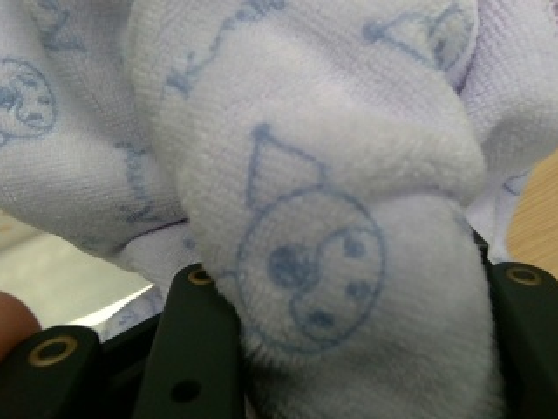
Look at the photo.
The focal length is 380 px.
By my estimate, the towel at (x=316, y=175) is 63 millimeters from the camera.
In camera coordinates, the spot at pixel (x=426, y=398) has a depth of 65 millimeters.
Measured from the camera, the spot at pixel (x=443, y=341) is 63 millimeters away.
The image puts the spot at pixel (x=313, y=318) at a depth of 65 millimeters.
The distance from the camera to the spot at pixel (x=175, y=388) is 56 millimeters.
